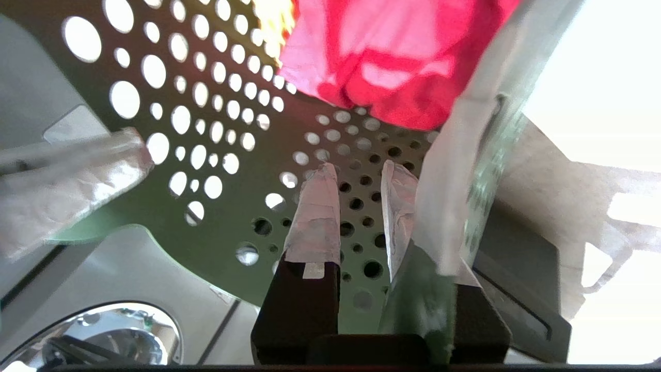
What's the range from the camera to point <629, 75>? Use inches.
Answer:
about 12.2 in
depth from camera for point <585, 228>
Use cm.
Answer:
about 46.3 cm
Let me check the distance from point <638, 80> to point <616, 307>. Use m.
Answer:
about 0.408 m
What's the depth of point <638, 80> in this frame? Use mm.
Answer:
about 311 mm
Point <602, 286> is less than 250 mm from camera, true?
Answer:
no
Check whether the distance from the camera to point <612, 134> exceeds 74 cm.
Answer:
no
